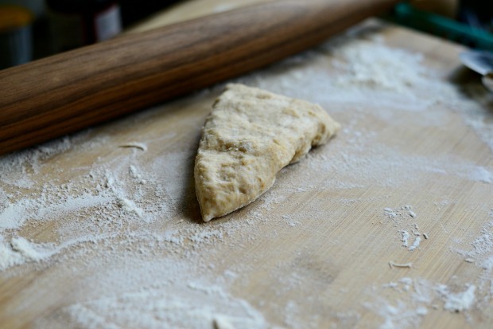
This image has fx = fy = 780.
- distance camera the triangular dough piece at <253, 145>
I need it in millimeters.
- Around 457mm
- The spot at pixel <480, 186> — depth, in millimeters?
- Around 477mm
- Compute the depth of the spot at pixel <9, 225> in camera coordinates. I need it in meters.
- Around 0.430m
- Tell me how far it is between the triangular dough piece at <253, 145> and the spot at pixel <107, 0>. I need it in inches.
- Around 8.2in
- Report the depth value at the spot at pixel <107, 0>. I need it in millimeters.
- Around 593mm
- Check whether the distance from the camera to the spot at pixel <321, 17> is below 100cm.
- Yes
